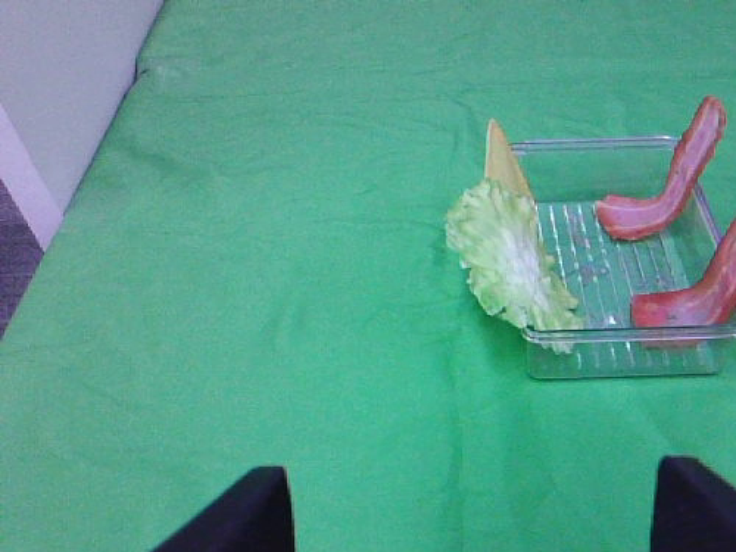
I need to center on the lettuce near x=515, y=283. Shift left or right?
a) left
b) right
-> b
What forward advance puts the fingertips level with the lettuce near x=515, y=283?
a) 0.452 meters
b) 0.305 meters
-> b
